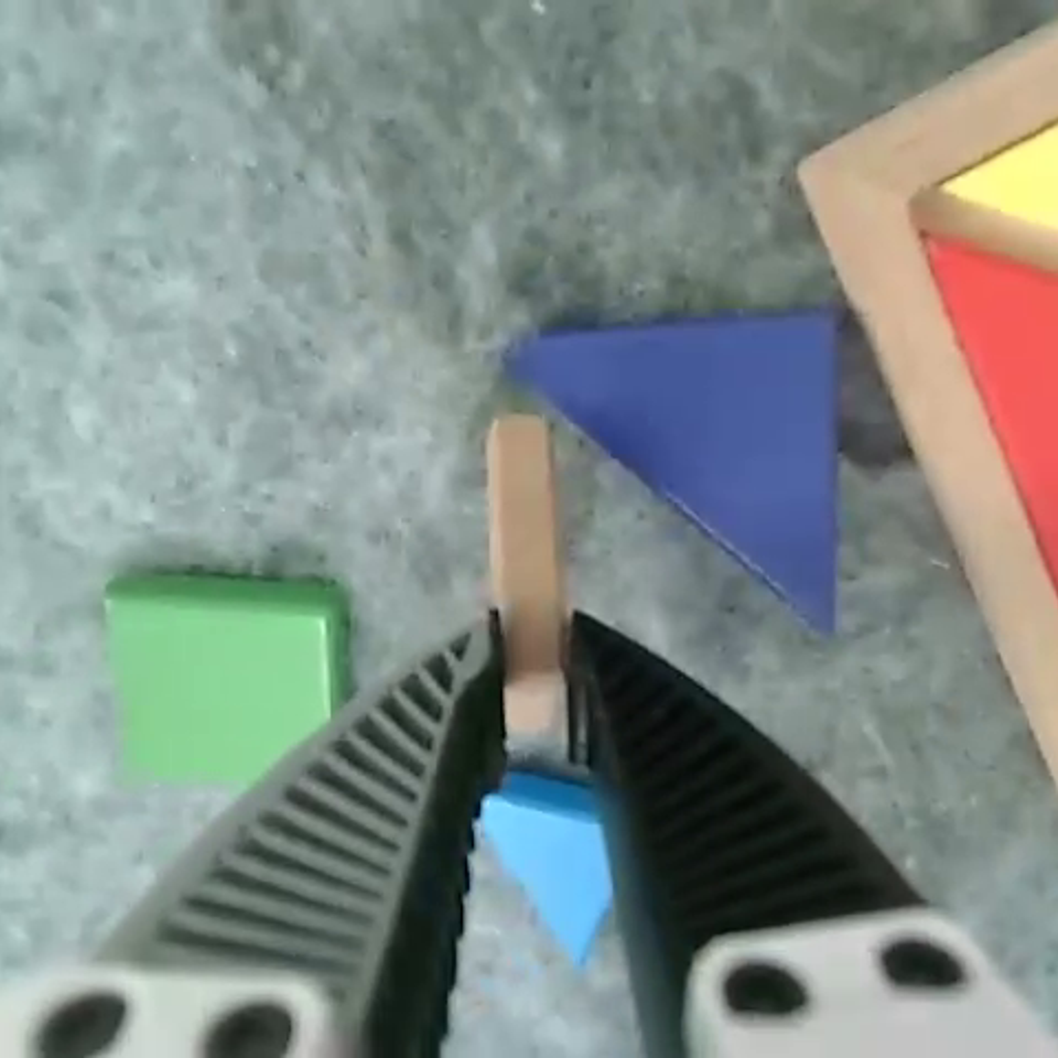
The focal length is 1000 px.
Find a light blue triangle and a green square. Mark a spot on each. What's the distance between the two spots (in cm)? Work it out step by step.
Light blue triangle: pixel (541, 821), depth ~ 15.7 cm
Green square: pixel (228, 666), depth ~ 14.5 cm
Offset across the image ~ 5.2 cm
Depth offset = 15.7 - 14.5 = 1.2 cm
Straight-line distance = sqrt(offset across the image**2 + depth offset**2) = sqrt(5.2**2 + 1.2**2) = 5.3 cm
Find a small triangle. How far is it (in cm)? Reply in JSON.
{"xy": [717, 408], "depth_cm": 12.5}
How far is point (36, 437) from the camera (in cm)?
13.8
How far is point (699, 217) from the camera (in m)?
0.123
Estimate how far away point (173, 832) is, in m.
0.169
